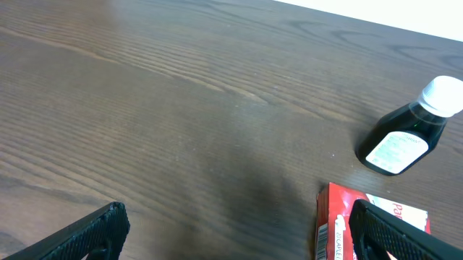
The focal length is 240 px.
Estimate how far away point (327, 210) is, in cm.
20.0
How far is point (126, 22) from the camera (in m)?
0.42
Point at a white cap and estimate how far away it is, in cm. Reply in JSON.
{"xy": [441, 97], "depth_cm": 18.8}
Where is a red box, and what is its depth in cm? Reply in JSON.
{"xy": [336, 198], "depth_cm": 20.5}
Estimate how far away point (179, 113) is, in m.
0.29
